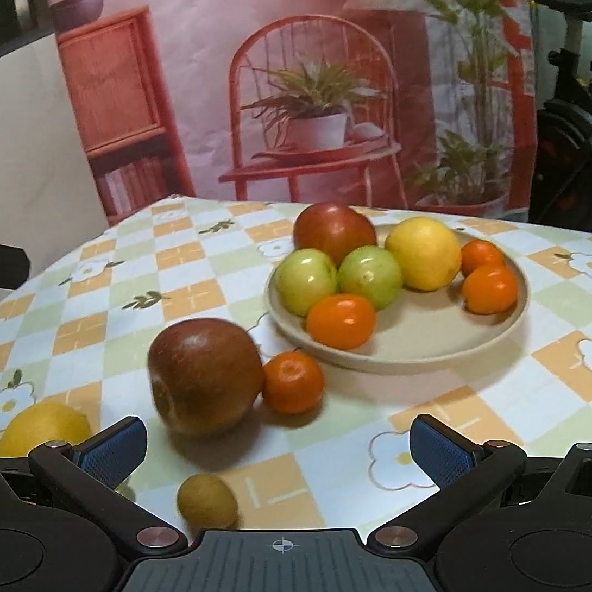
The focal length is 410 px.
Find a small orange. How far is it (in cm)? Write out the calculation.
Location: (340, 322)
Edge pixels: (308, 312), (374, 328)
Size in the image = √((374 − 308)² + (328 − 312)²) = 68 px
Physical size ≈ 4.3 cm
Distance from the camera = focal length × physical size / size in the image = 410 × 4.3 / 68 = 25.9 cm
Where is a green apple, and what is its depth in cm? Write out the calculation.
Location: (303, 278)
Edge pixels: (280, 298), (331, 260)
Size in the image = √((331 − 280)² + (298 − 260)²) = 64 px
Physical size ≈ 4.5 cm
Distance from the camera = focal length × physical size / size in the image = 410 × 4.5 / 64 = 28.8 cm
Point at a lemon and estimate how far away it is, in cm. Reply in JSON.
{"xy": [427, 253], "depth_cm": 27.5}
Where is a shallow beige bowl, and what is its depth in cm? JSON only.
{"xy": [421, 332], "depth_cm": 26.8}
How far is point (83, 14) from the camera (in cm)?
59.7
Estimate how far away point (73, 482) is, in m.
0.07
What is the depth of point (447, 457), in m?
0.11
